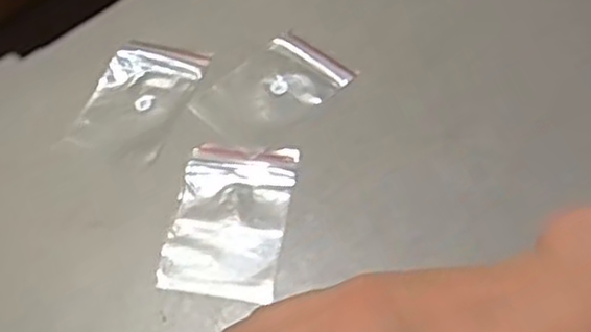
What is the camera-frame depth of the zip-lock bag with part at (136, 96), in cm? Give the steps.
Edge pixels: (172, 48), (106, 158)
Actual span across the line of sight: about 7.7 cm
Apparent span = sqrt((172 - 106)^2 + (158 - 48)^2) = 128 px
Focal length: about 750 px
Depth = focal length * actual span / apparent span = 750 * 7.7 / 128 = 45.1 cm
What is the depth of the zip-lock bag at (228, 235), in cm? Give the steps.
Edge pixels: (242, 148), (212, 297)
Actual span across the line of sight: about 7.9 cm
Apparent span = sqrt((242 - 212)^2 + (297 - 148)^2) = 152 px
Depth = focal length * actual span / apparent span = 750 * 7.9 / 152 = 39.0 cm
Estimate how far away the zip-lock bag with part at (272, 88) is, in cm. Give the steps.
Edge pixels: (213, 131), (327, 55)
Actual span across the line of sight: about 8.1 cm
Apparent span = sqrt((327 - 213)^2 + (131 - 55)^2) = 137 px
Depth = focal length * actual span / apparent span = 750 * 8.1 / 137 = 44.3 cm
